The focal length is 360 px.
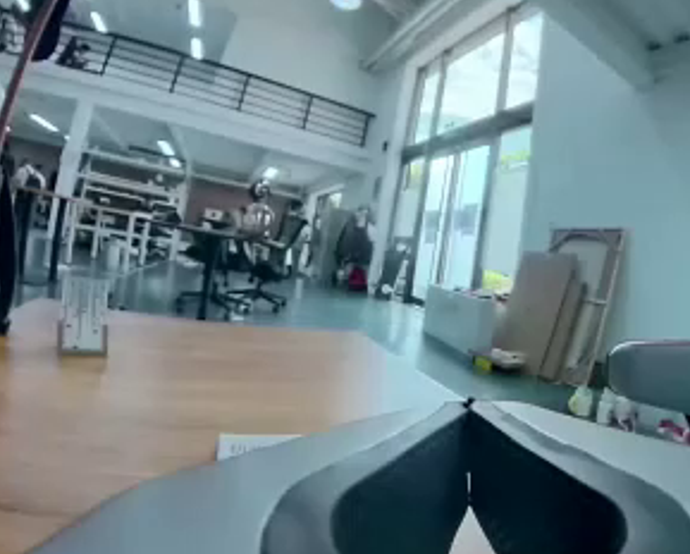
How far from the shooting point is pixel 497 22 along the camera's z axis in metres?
3.830

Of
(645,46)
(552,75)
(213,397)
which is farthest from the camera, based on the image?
(552,75)

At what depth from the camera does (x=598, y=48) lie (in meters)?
1.706

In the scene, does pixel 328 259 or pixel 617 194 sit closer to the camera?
pixel 617 194

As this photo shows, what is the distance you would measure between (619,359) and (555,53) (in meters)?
3.936

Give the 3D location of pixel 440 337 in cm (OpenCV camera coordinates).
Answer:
(87.4, 59.2, 333.6)

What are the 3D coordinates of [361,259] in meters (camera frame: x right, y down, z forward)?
(0.252, -0.275, 5.726)

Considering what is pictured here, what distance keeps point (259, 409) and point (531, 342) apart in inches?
97.66

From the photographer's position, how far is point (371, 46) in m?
5.720

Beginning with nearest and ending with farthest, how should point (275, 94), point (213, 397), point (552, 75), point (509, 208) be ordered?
point (213, 397) → point (552, 75) → point (509, 208) → point (275, 94)

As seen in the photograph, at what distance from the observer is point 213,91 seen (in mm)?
5440

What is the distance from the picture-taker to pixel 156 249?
5457 mm

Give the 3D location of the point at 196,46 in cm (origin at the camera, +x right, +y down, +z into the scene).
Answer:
(-250.6, -342.9, 506.6)

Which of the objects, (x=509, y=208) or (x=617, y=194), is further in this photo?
(x=509, y=208)

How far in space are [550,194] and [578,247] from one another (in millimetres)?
608

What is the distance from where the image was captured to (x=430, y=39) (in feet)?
15.235

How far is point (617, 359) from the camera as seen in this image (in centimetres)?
12.3

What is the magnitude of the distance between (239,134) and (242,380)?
18.776 feet

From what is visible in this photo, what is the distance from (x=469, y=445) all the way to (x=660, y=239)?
2691 mm

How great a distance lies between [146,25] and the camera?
188.34 inches

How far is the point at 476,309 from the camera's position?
289.4 centimetres

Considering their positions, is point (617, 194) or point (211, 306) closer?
point (617, 194)

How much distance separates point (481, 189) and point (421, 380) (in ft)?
12.097
